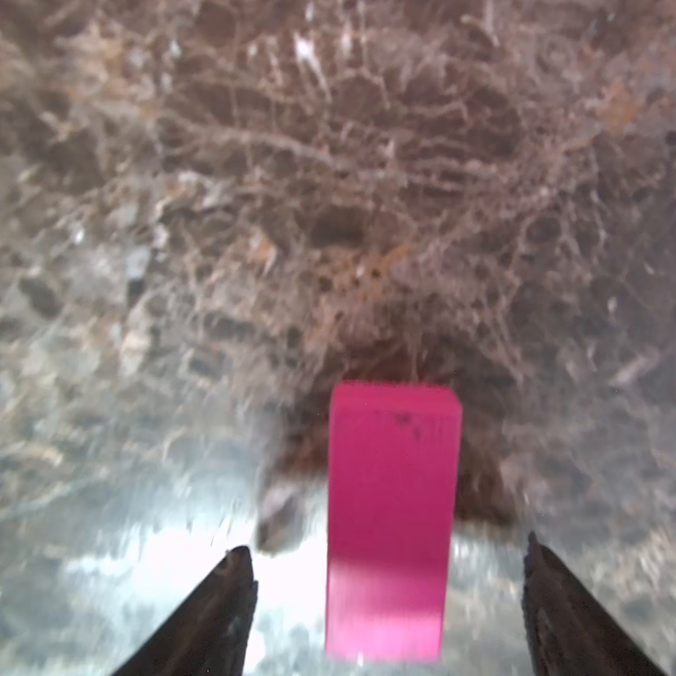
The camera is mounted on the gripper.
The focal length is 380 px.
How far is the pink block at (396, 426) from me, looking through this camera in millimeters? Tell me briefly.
Approximately 81 mm.
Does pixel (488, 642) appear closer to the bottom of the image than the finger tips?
Yes.
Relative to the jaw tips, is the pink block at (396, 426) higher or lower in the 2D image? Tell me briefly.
In the 2D image, the pink block at (396, 426) appears higher than the jaw tips.
